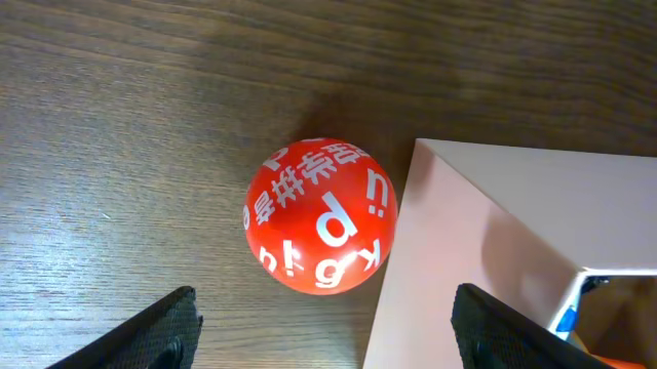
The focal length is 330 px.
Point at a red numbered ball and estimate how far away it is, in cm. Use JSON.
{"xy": [320, 206], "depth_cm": 11.1}
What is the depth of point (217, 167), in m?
0.164
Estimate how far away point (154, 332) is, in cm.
7.2
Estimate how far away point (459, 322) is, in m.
0.092
